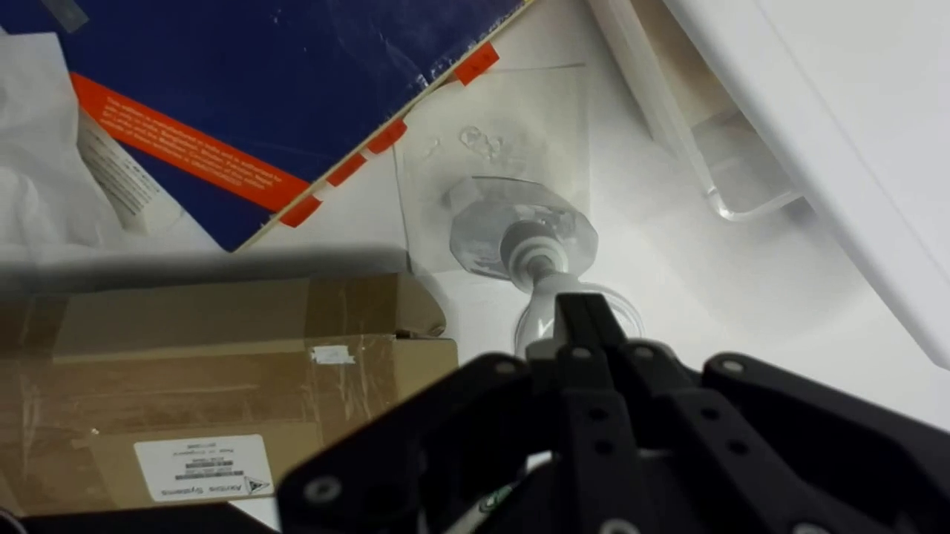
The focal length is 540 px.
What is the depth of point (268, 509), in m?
0.079
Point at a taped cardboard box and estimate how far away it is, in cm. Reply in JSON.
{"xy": [216, 378], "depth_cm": 31.8}
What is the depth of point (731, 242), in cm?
38.1
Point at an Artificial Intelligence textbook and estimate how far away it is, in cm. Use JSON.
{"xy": [282, 67], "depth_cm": 28.7}
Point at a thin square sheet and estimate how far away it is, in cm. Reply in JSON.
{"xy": [519, 97], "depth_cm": 34.3}
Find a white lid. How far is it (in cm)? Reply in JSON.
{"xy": [876, 119], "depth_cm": 23.9}
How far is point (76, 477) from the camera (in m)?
0.339
